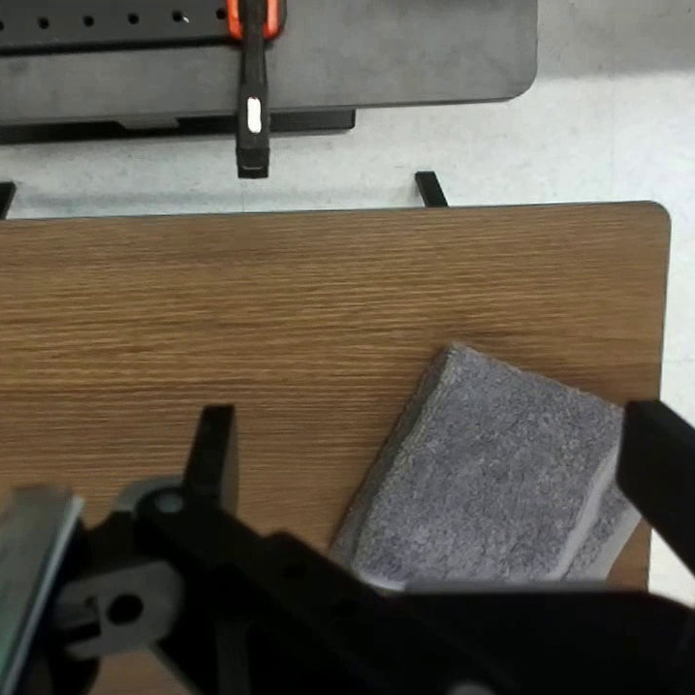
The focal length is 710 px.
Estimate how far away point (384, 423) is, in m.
0.501
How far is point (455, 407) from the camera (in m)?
0.476
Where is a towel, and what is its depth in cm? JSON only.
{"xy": [496, 476], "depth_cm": 48.9}
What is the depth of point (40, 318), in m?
0.470
